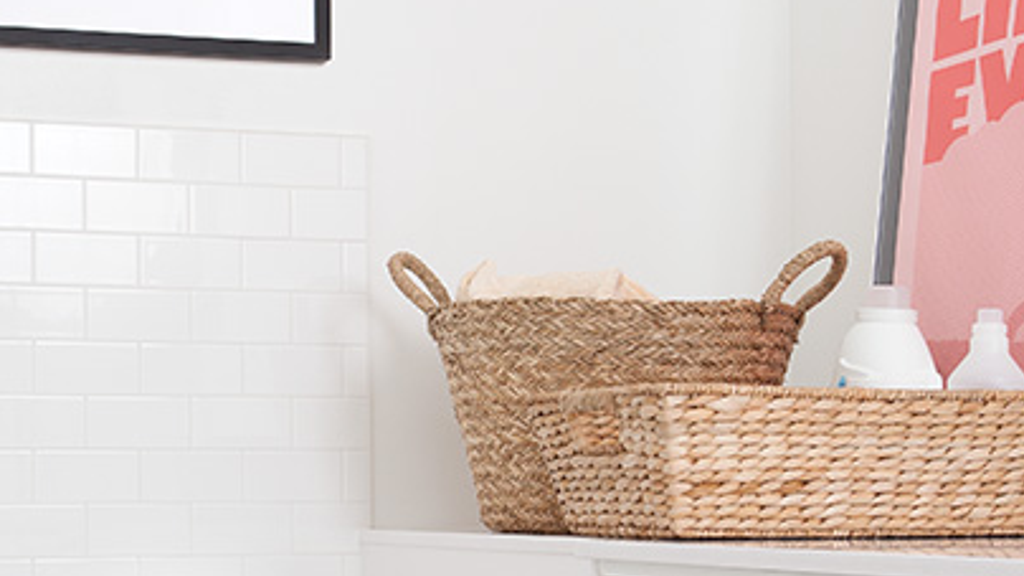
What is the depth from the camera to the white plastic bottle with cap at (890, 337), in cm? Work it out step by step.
Opposite edges: (891, 284), (891, 391)
Physical size parallel to the image plane ~ 11.4 cm
Size in the image = 391 - 284 = 107 px
Focal length ~ 2190 px
Depth = focal length * physical size / size in the image = 2190 * 11.4 / 107 = 233.3 cm
